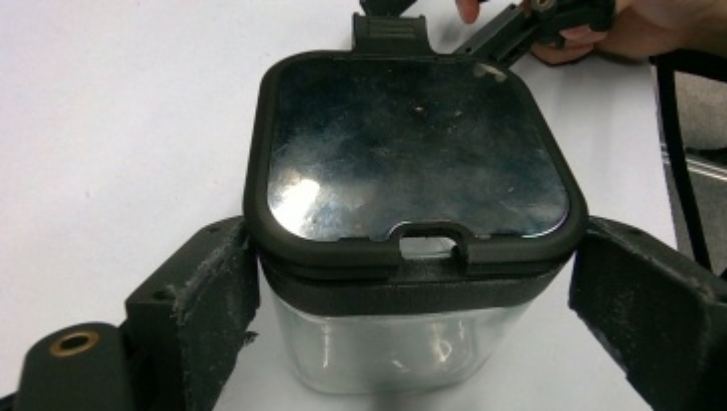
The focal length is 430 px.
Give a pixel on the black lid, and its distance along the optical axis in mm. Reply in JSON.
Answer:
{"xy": [414, 162], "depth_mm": 83}

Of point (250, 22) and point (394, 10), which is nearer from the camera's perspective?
point (394, 10)

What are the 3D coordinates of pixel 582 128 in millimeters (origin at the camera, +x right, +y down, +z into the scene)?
(125, -44, 243)

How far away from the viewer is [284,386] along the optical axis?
15.0 cm

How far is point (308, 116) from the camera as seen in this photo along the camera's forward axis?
8.9cm

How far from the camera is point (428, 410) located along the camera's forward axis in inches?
5.76

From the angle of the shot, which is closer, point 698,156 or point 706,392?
point 706,392

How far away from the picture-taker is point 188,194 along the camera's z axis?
201 millimetres

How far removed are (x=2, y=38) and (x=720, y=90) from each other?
5.917 feet

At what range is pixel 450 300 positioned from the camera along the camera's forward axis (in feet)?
0.31

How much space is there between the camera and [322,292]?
0.260 feet

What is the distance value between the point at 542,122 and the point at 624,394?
0.388ft

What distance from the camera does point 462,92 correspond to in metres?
0.10

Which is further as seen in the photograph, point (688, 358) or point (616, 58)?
point (616, 58)

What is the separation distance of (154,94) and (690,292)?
256 millimetres

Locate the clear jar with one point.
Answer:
[404,342]

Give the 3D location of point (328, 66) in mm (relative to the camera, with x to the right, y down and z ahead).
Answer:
(-8, -32, 99)

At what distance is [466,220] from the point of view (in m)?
0.09

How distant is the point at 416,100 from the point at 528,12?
0.13 metres
